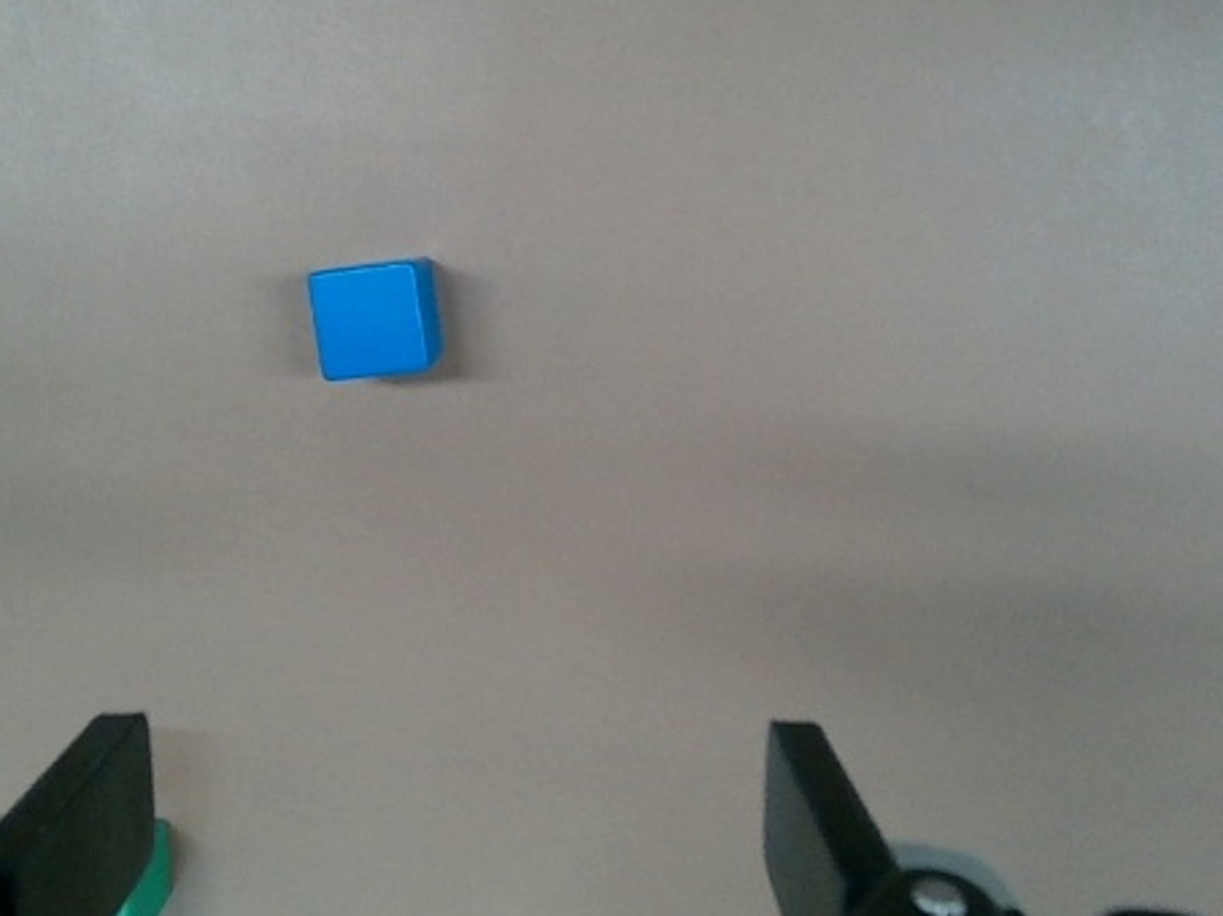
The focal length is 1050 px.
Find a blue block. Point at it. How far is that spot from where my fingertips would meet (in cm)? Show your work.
Where the fingertips would meet: at (469, 747), depth ≈ 16.4 cm
Blue block: at (379, 322), depth ≈ 46.0 cm
Ahead = object depth - fingertip depth = 46.0 - 16.4 = 29.6 cm
Right of the fingertips ≈ -5.9 cm
Down from the fingertips ≈ -7.9 cm
Total distance = √(ahead² + right² + down²) = √(29.6² + (-5.9)² + (-7.9)²) = 31.2 cm
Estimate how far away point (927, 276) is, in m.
0.50
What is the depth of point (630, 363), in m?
0.51
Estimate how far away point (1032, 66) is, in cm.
48.3
